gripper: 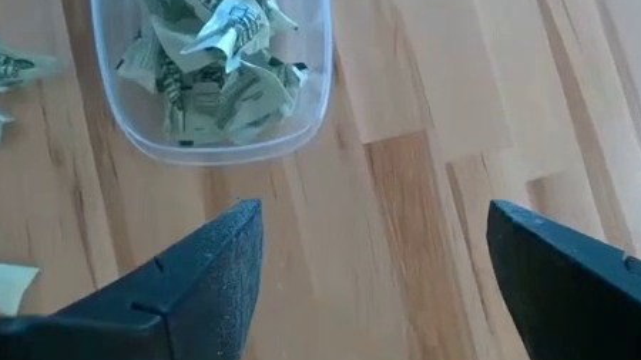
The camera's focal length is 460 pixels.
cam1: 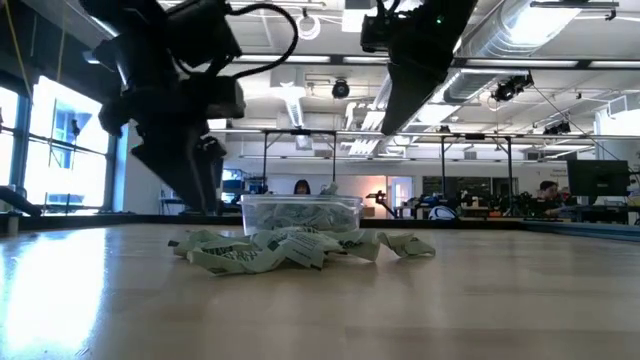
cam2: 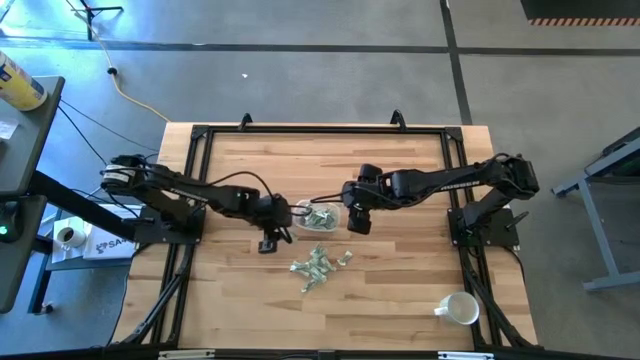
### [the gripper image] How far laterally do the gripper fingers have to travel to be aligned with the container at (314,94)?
left by 2 cm

